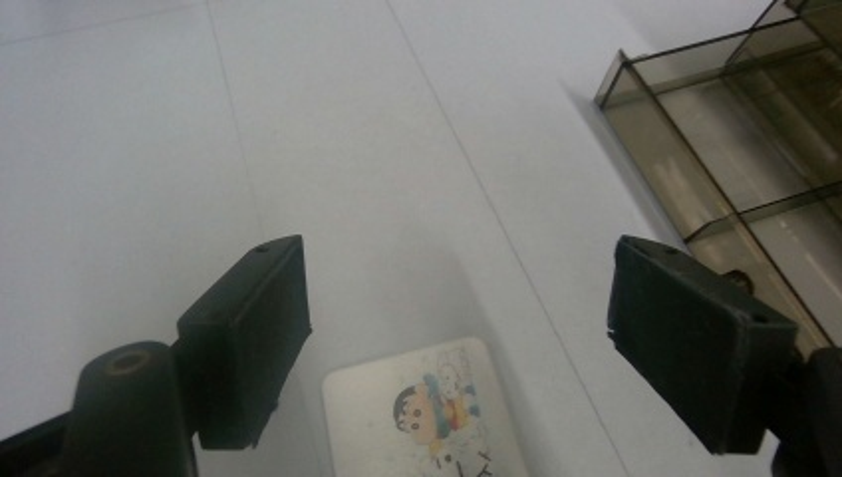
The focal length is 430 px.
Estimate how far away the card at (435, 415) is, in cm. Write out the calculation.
True size: about 5.7 cm
Opposite edges: (330, 432), (505, 405)
Apparent size = sqrt((505 - 330)^2 + (432 - 405)^2) = 177 px
Depth = focal length * true size / apparent size = 430 * 5.7 / 177 = 13.8 cm
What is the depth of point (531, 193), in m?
0.182
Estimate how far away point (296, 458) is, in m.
0.137
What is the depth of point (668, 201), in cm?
17.5
